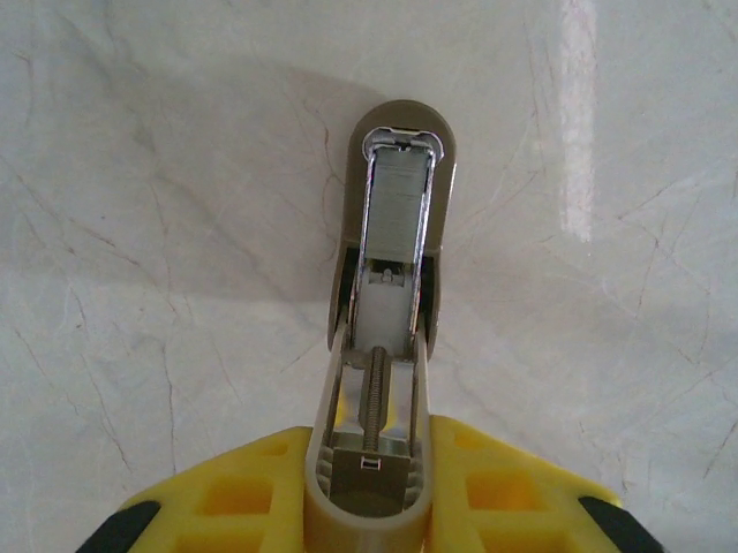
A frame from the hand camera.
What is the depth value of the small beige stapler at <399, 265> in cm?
about 11.0 cm
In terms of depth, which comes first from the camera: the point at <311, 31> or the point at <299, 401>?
the point at <311, 31>
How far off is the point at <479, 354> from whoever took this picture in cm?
about 14.5 cm
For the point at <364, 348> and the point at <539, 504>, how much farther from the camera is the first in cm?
about 5.2 cm
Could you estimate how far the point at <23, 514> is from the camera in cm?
about 16.9 cm
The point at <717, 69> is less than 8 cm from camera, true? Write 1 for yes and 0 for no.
0
